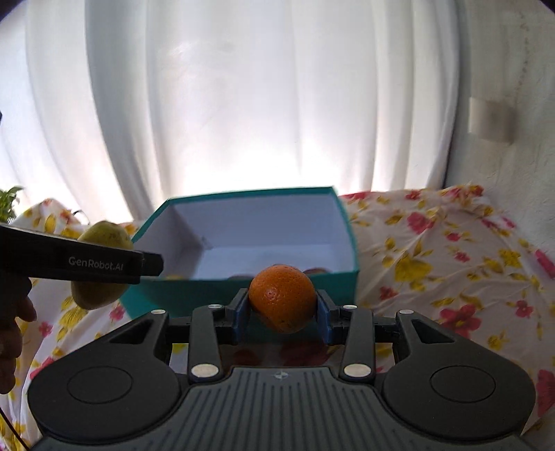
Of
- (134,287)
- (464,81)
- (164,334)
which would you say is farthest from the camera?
(464,81)

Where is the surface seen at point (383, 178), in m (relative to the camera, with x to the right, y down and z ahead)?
(0.251, -0.137, 0.592)

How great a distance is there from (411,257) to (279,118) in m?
0.37

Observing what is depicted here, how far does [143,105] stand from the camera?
416 mm

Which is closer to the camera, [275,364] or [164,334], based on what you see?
[164,334]

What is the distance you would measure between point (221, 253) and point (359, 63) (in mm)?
466

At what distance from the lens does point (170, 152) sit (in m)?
0.49

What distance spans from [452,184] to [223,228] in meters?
0.61

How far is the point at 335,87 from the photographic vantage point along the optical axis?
459 millimetres

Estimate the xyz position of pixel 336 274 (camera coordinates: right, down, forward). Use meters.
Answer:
(0.050, 0.037, 0.231)

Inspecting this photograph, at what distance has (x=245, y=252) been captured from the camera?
45.9cm

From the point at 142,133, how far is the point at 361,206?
1.642ft

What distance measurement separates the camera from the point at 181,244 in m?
0.47

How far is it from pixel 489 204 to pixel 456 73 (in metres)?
0.32

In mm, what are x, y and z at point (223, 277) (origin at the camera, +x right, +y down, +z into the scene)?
(-93, 70, 405)

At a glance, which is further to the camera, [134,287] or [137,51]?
[137,51]

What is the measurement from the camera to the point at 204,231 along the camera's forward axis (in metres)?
0.46

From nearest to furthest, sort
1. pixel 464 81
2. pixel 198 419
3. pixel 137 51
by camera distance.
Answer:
1. pixel 198 419
2. pixel 137 51
3. pixel 464 81

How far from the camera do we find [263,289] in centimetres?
11.7

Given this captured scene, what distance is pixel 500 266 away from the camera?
34.2cm

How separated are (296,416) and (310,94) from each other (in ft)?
1.76

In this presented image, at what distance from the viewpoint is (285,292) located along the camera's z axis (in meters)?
0.11

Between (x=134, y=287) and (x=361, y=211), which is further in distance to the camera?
(x=361, y=211)
